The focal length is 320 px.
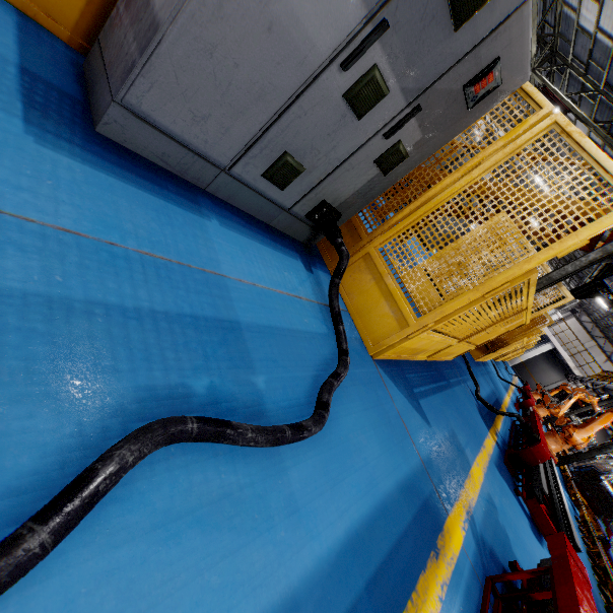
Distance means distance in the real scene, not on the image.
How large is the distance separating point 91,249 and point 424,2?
205 cm

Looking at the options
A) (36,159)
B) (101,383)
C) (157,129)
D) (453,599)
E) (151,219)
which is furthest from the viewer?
(453,599)

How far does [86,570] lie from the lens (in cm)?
79

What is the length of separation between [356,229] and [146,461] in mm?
2835

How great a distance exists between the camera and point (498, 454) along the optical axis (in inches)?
209

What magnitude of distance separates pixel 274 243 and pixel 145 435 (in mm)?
1983

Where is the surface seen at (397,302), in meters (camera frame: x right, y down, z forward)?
(0.84, -0.03, 3.00)

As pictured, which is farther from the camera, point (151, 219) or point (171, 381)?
point (151, 219)

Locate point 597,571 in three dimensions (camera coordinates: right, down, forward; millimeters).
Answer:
(5852, 5346, 6429)

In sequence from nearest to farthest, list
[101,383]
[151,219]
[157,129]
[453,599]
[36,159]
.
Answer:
[101,383] < [36,159] < [151,219] < [157,129] < [453,599]

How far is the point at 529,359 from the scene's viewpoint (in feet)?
104

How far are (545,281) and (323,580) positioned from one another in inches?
234

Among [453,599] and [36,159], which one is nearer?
[36,159]

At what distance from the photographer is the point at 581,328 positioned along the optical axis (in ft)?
118

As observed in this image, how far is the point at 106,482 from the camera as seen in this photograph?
0.85 m

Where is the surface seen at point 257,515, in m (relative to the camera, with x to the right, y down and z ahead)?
(-0.19, 0.80, 1.23)

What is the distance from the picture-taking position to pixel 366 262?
3.26 m

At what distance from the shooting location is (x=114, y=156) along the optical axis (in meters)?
1.71

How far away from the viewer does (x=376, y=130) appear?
2344 millimetres

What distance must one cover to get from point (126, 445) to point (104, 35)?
2.14m

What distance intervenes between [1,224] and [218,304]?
884 mm

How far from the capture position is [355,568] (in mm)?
1480

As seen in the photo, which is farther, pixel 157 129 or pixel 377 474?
pixel 377 474
